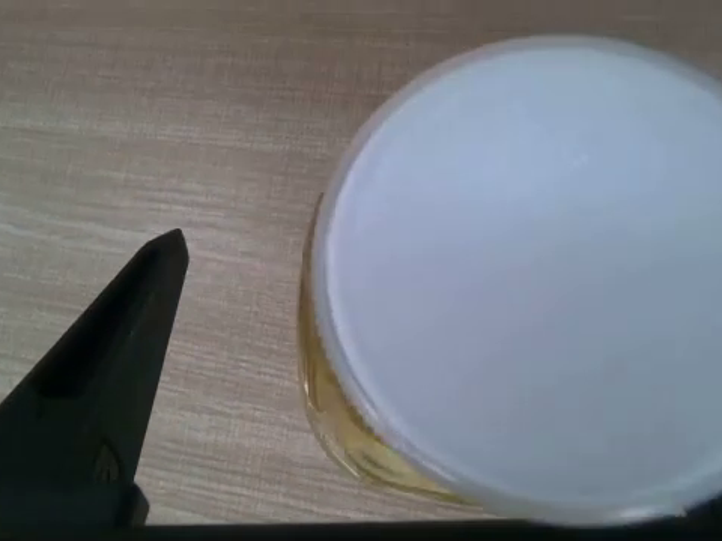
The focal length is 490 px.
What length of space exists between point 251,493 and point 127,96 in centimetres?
20.7

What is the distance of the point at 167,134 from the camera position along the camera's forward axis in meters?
0.244

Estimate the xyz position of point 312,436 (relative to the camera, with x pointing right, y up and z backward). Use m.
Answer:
(-0.021, -0.070, -0.207)

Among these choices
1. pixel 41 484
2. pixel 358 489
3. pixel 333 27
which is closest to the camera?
pixel 41 484

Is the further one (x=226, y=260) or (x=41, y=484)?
(x=226, y=260)

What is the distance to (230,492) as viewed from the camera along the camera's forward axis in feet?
0.675

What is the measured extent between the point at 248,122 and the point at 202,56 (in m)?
0.049

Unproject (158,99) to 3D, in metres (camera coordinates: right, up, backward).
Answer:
(-0.105, 0.089, -0.249)

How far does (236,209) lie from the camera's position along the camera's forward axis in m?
0.232

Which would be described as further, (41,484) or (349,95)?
(349,95)

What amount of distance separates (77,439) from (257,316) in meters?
0.151

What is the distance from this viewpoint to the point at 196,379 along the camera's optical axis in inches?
8.51

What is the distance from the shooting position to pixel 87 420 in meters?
0.071

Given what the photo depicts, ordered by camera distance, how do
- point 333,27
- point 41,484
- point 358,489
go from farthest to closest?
point 333,27 → point 358,489 → point 41,484

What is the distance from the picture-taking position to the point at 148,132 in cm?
24.5

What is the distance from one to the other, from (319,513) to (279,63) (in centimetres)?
21.2

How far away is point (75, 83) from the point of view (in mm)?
257

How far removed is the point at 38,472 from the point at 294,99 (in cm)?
21.1

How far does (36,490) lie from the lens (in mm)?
61

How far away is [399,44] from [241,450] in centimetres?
20.6

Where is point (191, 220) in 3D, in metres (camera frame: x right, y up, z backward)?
(-0.082, 0.024, -0.233)

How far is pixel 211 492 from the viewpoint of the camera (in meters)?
0.206
